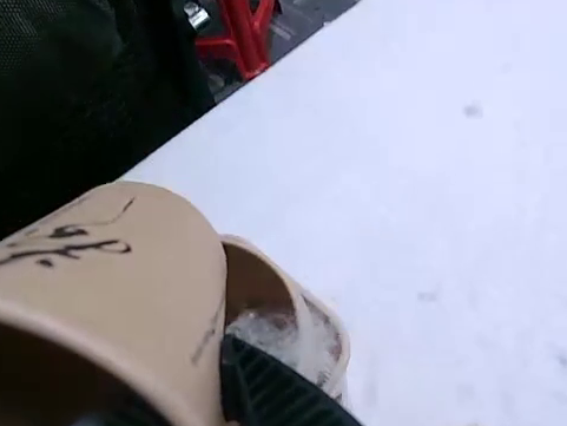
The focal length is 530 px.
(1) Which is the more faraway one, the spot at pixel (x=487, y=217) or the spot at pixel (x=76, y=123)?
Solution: The spot at pixel (x=76, y=123).
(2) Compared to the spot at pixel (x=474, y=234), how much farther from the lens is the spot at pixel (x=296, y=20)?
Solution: Approximately 1.083 m.
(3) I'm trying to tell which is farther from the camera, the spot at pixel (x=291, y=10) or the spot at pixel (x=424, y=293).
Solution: The spot at pixel (x=291, y=10).
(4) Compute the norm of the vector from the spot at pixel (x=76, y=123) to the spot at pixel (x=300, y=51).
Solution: Approximately 0.289 m.
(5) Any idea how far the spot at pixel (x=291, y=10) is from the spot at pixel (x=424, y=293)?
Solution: Approximately 1.272 m.
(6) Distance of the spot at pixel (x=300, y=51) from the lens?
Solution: Approximately 0.476 m.
